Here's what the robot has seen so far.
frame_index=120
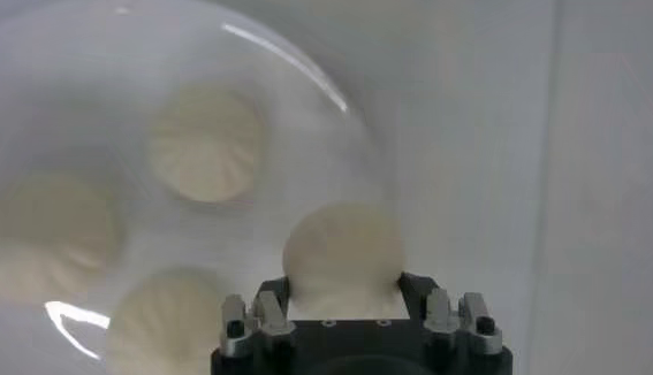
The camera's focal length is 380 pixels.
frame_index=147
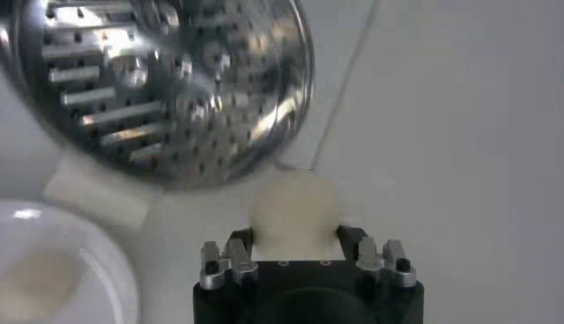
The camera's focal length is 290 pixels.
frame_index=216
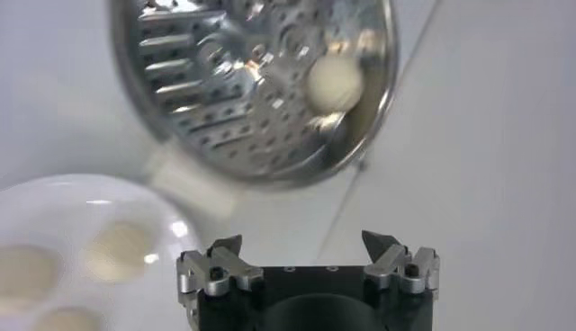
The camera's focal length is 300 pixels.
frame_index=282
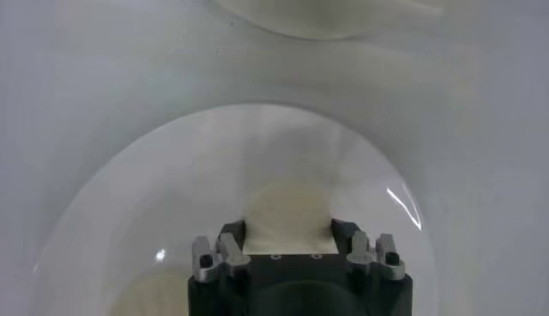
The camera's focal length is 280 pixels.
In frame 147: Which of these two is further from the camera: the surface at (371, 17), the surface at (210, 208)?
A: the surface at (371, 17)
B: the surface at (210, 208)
A
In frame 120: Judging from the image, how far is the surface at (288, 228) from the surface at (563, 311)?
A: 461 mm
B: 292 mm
B
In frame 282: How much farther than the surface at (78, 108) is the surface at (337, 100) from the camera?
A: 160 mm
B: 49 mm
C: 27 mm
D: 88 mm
B
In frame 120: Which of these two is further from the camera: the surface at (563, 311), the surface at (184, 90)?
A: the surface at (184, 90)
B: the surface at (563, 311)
B
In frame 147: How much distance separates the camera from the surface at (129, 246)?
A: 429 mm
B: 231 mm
A
